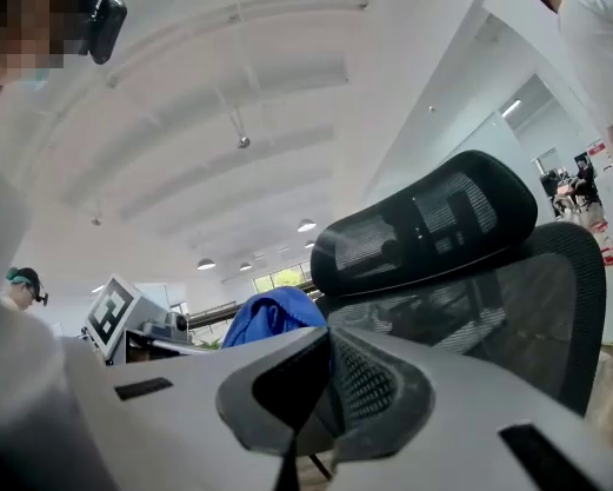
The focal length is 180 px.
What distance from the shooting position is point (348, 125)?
108.25 inches

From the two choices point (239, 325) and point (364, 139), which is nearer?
point (239, 325)

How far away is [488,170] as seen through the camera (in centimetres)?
13.5

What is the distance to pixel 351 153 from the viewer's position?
3163 millimetres

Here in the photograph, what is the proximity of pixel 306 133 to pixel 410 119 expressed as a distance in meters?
2.34

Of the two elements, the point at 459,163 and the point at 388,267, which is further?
the point at 388,267

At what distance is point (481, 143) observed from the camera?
74.98 inches

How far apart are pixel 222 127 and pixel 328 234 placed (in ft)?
11.04

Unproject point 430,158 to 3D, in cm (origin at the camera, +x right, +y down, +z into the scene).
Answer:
(277.5, -201.4, 322.5)

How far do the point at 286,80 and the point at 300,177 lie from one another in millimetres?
2516

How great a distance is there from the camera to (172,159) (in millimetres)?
2824

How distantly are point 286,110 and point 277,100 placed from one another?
13.43 inches

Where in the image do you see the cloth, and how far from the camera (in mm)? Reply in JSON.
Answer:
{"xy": [265, 318], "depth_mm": 151}

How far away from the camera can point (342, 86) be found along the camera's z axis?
7.289 ft

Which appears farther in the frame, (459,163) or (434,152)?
(434,152)

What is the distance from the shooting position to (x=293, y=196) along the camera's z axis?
5.04 metres

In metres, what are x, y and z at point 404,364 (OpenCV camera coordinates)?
(0.039, 0.050, 0.059)

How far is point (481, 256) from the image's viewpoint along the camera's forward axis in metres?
0.17
